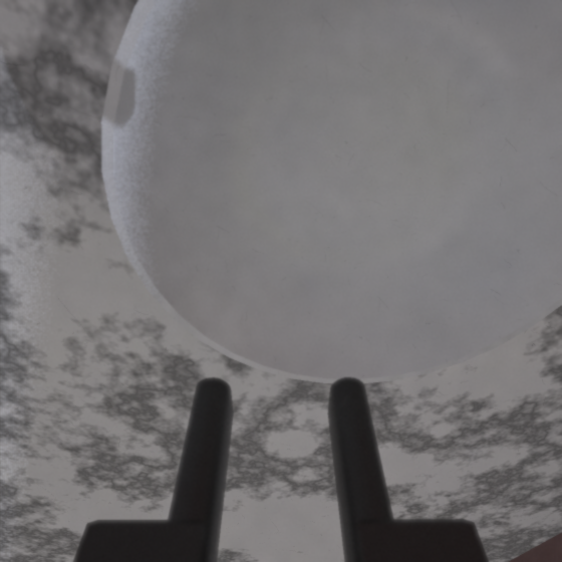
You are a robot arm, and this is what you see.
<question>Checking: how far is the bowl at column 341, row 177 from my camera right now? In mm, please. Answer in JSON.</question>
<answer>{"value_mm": 155}</answer>
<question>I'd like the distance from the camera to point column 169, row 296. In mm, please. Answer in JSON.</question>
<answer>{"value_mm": 145}</answer>
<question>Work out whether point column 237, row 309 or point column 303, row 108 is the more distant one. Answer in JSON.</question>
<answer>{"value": "point column 237, row 309"}</answer>
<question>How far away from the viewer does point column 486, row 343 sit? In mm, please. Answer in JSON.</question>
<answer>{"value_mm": 163}</answer>
